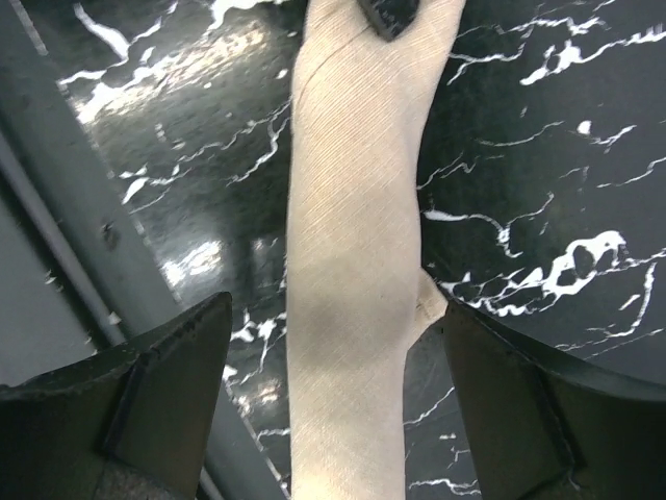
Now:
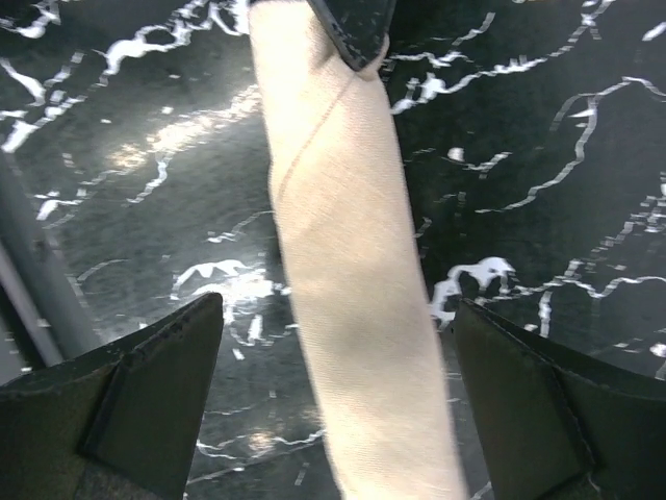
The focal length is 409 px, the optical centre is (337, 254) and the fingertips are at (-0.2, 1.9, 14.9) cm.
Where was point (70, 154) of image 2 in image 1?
[161, 124]
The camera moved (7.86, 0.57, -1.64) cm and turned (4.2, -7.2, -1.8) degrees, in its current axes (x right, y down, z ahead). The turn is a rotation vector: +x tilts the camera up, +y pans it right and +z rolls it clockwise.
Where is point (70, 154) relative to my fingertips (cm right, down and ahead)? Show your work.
In image 1: (161, 124)
Lens distortion: small
Corrected for the turn = (161, 124) rotated by (-4.2, 7.2, 1.8) degrees = (225, 157)
Disparity in x = 225 - 70 = 155 px
Pixels from centre = 225 - 337 = -112 px
Depth = (focal length * move right - pixels from centre * move ahead) / disparity = (409 * 7.86 - (-112) * (-1.64)) / 155 = (3214.74 - 183.68) / 155 = 3031.06 / 155 = 19.6 cm
Right of the camera ~ -13.0 cm
Down from the camera ~ -4.8 cm
Offset = (right, down, depth) - fingertips = (-13.0, -4.8, 19.6) - (-0.2, 1.9, 14.9) = (-12.8, -6.7, 4.7) cm
Is that point where the fingertips would close? no
